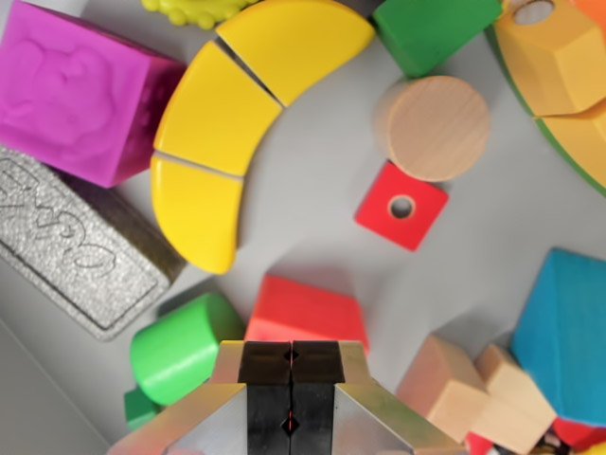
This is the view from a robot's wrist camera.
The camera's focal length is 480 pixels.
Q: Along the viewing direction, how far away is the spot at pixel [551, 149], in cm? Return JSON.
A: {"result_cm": 24.0}
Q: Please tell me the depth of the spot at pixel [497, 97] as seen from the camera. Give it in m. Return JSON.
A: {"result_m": 0.233}
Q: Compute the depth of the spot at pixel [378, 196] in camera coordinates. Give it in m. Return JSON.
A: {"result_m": 0.240}
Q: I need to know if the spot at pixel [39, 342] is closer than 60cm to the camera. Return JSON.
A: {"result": true}
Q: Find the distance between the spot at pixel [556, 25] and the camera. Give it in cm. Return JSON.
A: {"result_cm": 19.2}
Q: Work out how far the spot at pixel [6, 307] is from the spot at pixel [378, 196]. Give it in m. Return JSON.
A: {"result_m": 0.199}
